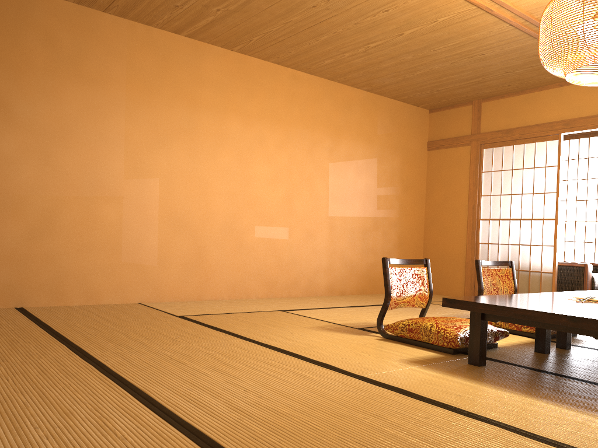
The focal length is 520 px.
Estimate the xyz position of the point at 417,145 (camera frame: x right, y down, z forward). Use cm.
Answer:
(159, -119, 695)

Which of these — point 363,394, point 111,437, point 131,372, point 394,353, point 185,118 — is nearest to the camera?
point 111,437

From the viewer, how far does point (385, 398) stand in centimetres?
213

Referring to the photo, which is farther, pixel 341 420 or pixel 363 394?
pixel 363 394

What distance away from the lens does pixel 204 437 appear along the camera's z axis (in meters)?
1.63

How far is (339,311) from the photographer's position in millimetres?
4753

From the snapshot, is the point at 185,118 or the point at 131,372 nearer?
the point at 131,372

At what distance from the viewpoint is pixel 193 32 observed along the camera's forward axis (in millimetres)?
4764

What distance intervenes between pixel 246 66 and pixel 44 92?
198 centimetres

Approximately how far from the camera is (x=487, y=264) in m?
4.32

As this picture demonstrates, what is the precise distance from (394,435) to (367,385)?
1.94 feet

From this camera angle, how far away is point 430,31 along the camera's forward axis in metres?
4.49

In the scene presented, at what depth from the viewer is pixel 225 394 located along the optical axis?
208 cm

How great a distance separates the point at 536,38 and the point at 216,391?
409 centimetres

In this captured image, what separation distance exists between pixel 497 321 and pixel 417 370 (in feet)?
1.68

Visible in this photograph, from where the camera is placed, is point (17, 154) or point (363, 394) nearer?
point (363, 394)

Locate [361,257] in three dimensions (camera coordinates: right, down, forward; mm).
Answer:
(763, 285, 6354)

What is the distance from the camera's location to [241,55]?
207 inches

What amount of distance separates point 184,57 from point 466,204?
12.6ft

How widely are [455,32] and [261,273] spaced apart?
9.69ft

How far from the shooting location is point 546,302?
9.38 feet

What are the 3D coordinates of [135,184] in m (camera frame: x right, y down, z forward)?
(-1.46, -0.45, 4.62)

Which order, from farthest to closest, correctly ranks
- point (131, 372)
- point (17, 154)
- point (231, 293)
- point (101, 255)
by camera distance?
point (231, 293) > point (101, 255) > point (17, 154) > point (131, 372)
